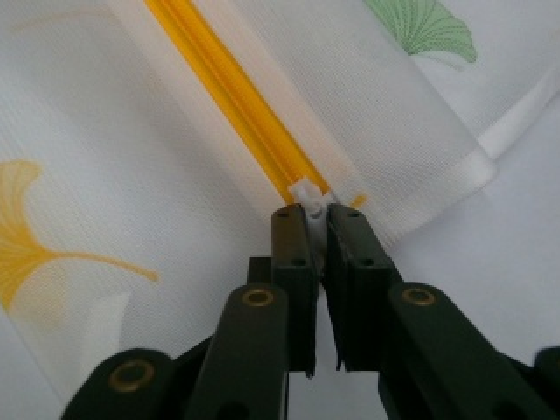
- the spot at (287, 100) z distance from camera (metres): 0.11
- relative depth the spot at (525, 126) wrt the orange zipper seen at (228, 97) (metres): 0.04
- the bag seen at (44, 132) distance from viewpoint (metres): 0.12
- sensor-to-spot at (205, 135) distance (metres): 0.11
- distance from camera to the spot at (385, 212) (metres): 0.11
